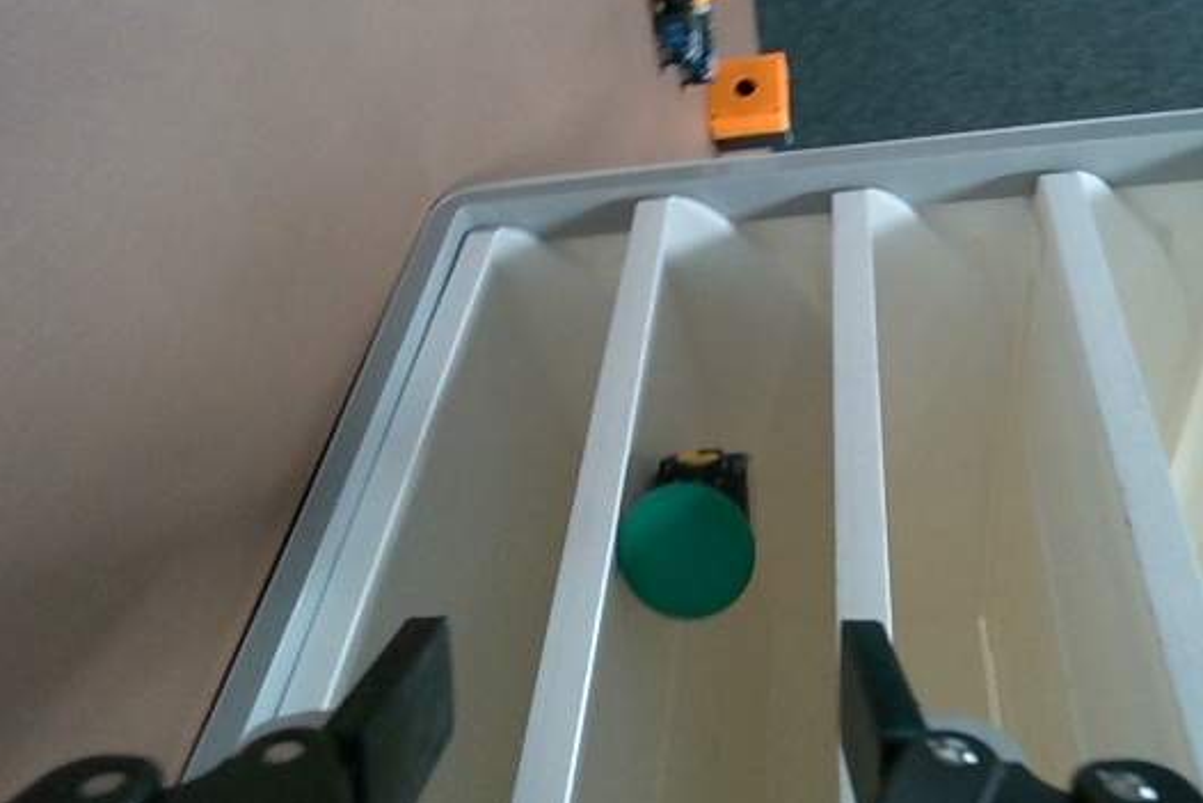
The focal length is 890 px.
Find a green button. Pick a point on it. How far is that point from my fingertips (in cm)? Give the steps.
Where the fingertips would meet: pixel (644, 686), depth: about 16.4 cm
Green button: pixel (687, 552), depth: about 24.5 cm
Forward = object depth - fingertip depth = 24.5 - 16.4 = 8.1 cm
Right of the fingertips: about 0.7 cm
Down from the fingertips: about -0.7 cm
Total distance = sqrt(forward^2 + right^2 + down^2) = sqrt(8.1^2 + 0.7^2 + (-0.7)^2) = 8.2 cm
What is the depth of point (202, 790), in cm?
11.2
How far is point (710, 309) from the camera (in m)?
0.338
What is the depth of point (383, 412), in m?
0.268
